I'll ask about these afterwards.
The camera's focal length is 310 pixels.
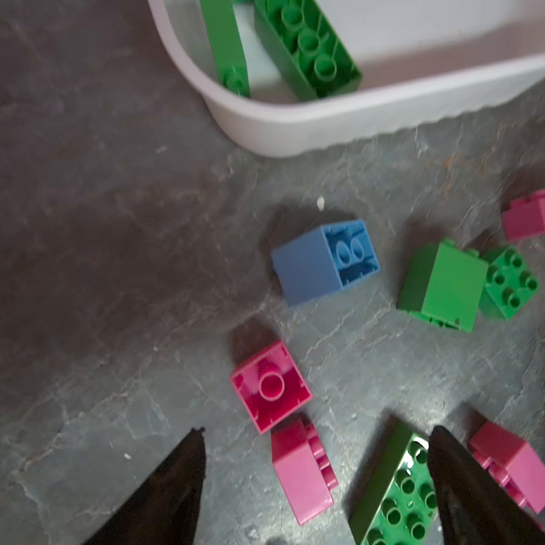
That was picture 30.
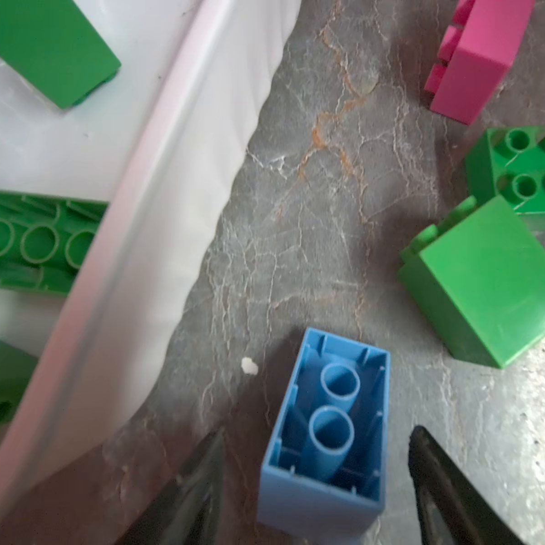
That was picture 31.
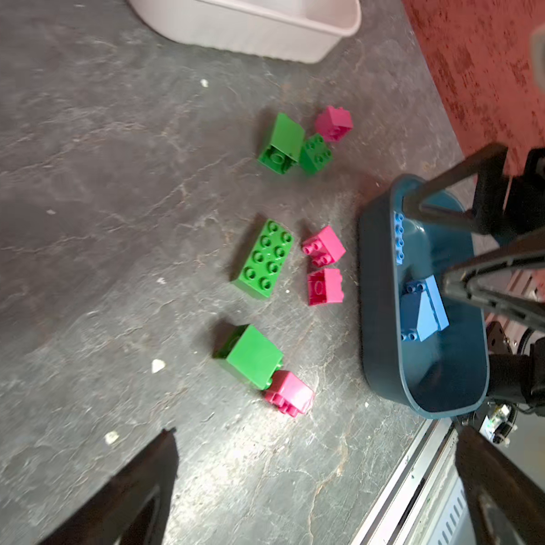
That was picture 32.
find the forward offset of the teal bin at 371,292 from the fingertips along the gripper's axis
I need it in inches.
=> 8.8
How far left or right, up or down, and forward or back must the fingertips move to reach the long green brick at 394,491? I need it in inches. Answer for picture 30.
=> right: 1.7, then down: 3.5, then forward: 1.5
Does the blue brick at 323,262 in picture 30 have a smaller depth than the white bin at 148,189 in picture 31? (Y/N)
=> N
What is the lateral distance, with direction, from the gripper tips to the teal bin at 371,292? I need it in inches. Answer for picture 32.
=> right: 2.4
